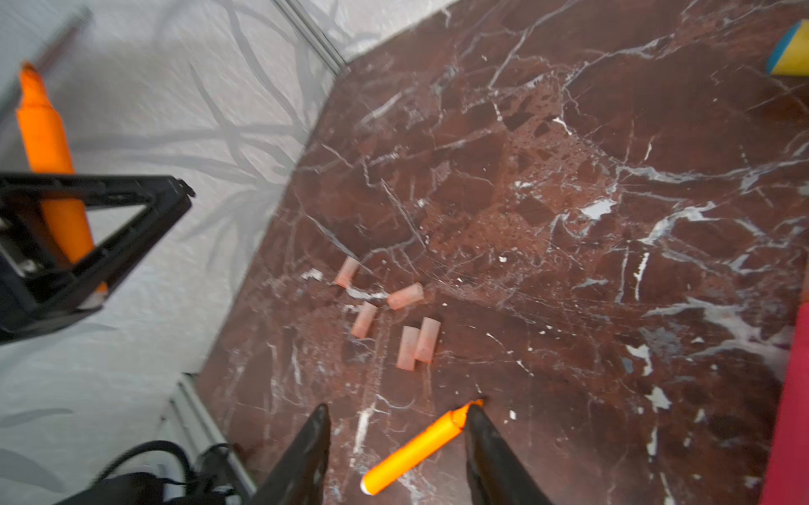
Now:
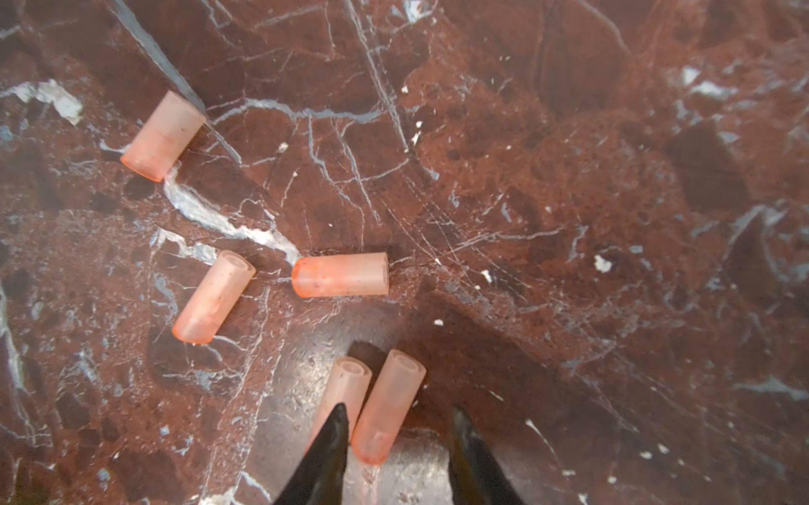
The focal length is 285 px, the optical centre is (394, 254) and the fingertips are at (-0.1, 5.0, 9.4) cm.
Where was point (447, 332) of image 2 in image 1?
[449, 307]
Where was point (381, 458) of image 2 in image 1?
[428, 361]
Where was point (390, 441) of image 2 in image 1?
[430, 353]
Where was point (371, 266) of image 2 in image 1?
[414, 289]
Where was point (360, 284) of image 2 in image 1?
[411, 297]
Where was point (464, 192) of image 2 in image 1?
[446, 253]
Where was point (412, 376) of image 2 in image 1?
[433, 323]
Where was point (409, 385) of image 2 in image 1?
[432, 327]
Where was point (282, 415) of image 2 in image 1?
[391, 363]
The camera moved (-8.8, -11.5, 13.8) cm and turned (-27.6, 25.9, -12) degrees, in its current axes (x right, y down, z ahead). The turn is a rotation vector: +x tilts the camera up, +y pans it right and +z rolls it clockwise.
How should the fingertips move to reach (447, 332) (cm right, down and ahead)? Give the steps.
In image 1: (449, 307)
Lens distortion: small
Corrected for the turn = (449, 307) rotated by (27.6, -25.9, 12) degrees = (318, 161)
Parallax in y = 161 - 332 = -171 px
Pixels from centre = 161 - 254 = -93 px
Depth = (focal length * move down - pixels from centre * move ahead) / parallax = (285 * (-11.5) - (-93) * 13.8) / (-171) = (-3277.5 - (-1283.4)) / (-171) = -1994.1 / (-171) = 11.7 cm
Right of the camera ≈ 2.2 cm
Down from the camera ≈ 3.0 cm
Offset = (right, down, depth) - fingertips = (2.2, 3.0, 11.7) - (-0.1, 5.0, 9.4) = (2.3, -2.0, 2.3) cm
Between the fingers? no
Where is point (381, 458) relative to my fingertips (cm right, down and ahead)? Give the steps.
In image 1: (428, 361)
Lens distortion: small
Corrected for the turn = (428, 361) rotated by (27.6, -25.9, 12) degrees = (287, 210)
Parallax in y = 210 - 458 = -248 px
Pixels from centre = 210 - 254 = -44 px
Depth = (focal length * move down - pixels from centre * move ahead) / parallax = (285 * (-11.5) - (-44) * 13.8) / (-248) = (-3277.5 - (-607.2)) / (-248) = -2670.3 / (-248) = 10.8 cm
Right of the camera ≈ -0.5 cm
Down from the camera ≈ 7.3 cm
Offset = (right, down, depth) - fingertips = (-0.5, 7.3, 10.8) - (-0.1, 5.0, 9.4) = (-0.4, 2.3, 1.4) cm
Between the fingers? no
